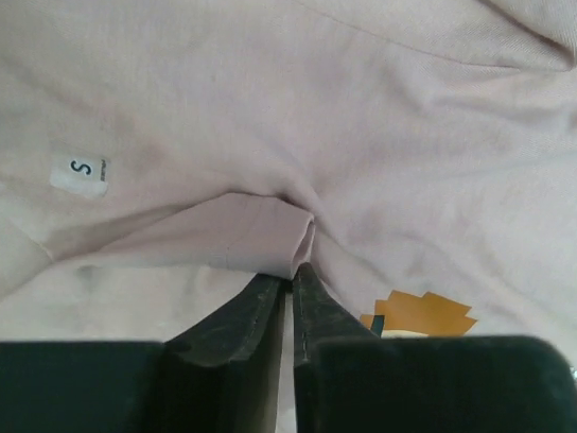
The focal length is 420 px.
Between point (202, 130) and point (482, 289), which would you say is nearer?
point (202, 130)

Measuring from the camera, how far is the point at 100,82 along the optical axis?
148 mm

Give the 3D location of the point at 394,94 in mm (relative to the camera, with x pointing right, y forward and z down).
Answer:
(40, 156, -46)

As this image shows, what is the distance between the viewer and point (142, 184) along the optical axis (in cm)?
16.3

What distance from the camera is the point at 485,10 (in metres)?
0.147

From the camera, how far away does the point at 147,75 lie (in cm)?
14.8

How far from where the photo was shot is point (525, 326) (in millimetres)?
202

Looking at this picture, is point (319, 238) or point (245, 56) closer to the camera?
point (245, 56)

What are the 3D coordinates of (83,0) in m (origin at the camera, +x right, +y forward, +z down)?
(-0.067, 0.139, -0.071)

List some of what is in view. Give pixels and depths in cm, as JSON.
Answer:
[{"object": "size tag", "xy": [81, 173], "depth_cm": 16.0}, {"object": "pink cloth", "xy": [282, 229], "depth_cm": 15.3}]

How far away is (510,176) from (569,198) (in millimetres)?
32

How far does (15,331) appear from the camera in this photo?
174 millimetres

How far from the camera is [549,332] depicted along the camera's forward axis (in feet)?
0.674

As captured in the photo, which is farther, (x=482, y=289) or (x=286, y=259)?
(x=482, y=289)

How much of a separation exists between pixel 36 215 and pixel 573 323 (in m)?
0.254

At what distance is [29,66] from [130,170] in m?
0.047

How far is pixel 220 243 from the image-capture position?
15.2cm

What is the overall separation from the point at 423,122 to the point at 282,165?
5.8cm
